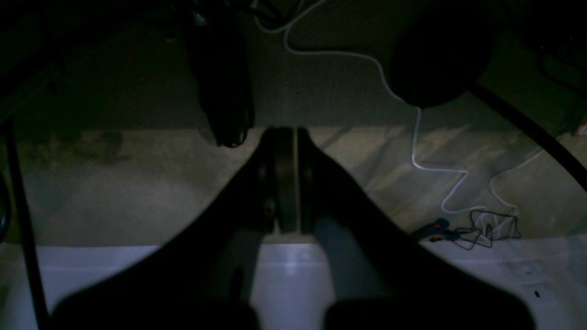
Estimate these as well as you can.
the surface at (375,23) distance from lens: 19 in
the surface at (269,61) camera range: 20 in
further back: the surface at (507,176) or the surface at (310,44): The surface at (507,176)
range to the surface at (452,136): 26 in
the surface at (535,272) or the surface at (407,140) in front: The surface at (407,140)
